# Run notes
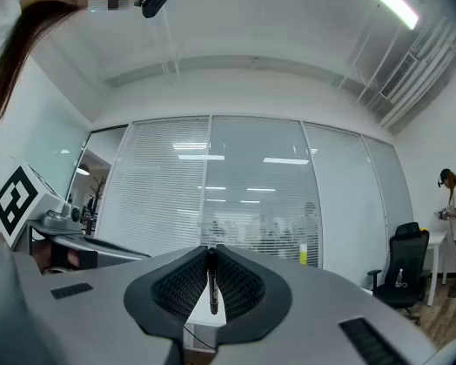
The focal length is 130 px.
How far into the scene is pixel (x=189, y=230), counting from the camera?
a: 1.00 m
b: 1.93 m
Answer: a: 1.00 m
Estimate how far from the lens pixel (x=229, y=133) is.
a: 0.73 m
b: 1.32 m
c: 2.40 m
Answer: b: 1.32 m
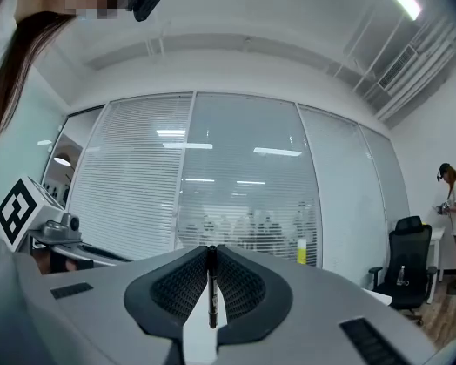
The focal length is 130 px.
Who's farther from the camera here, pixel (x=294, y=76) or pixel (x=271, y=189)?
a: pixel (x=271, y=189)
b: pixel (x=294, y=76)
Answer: b: pixel (x=294, y=76)
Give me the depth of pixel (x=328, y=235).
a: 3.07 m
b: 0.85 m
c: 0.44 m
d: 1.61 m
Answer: b: 0.85 m
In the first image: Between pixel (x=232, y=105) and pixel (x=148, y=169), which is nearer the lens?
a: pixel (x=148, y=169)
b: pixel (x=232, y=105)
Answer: a: pixel (x=148, y=169)
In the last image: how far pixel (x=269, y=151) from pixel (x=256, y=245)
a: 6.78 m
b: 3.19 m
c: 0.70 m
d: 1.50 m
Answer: c: 0.70 m
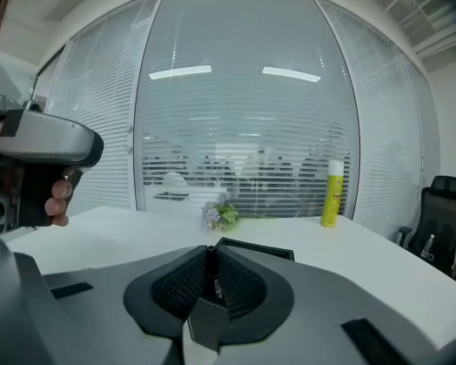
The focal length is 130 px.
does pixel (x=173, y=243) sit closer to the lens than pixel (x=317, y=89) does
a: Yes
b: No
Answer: a: Yes
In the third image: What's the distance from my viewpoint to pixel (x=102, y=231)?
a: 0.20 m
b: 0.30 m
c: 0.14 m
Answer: b: 0.30 m
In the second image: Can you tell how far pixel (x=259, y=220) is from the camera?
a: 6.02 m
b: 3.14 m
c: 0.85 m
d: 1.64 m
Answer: c: 0.85 m
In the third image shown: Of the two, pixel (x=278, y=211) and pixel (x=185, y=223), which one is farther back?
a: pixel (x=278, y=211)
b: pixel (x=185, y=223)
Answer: a: pixel (x=278, y=211)
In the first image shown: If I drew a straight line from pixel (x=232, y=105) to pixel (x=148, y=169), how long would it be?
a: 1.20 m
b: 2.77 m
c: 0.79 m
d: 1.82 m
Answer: a: 1.20 m
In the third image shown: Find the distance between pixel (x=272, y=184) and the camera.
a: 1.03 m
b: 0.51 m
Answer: b: 0.51 m
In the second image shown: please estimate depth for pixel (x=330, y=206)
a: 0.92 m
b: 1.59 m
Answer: a: 0.92 m
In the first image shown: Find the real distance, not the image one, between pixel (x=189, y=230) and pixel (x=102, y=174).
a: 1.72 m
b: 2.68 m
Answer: b: 2.68 m
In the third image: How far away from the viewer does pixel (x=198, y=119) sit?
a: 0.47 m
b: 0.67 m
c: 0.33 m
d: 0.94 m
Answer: a: 0.47 m
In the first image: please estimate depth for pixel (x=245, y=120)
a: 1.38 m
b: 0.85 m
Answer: a: 1.38 m
